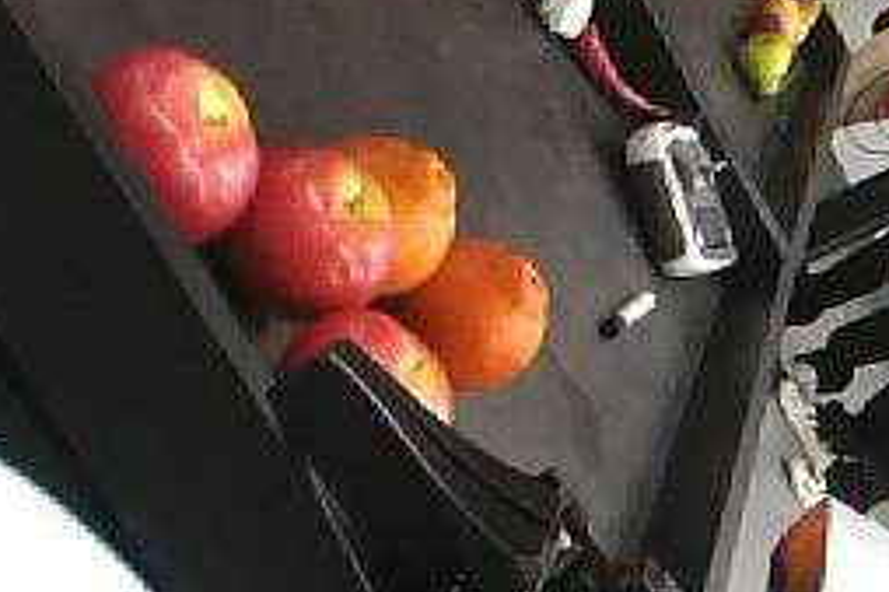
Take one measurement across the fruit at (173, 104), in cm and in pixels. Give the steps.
Physical size ≈ 9.8 cm
Edge pixels: (137, 47), (242, 212)
Size in the image = √((242 − 137)² + (212 − 47)²) = 196 px
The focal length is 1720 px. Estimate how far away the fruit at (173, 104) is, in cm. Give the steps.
Depth = focal length × physical size / size in the image = 1720 × 9.8 / 196 = 86.0 cm
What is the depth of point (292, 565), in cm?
80.0
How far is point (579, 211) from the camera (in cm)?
156.8
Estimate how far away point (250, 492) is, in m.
0.790
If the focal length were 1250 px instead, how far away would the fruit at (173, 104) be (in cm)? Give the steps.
Depth = focal length × physical size / size in the image = 1250 × 9.8 / 196 = 62.5 cm
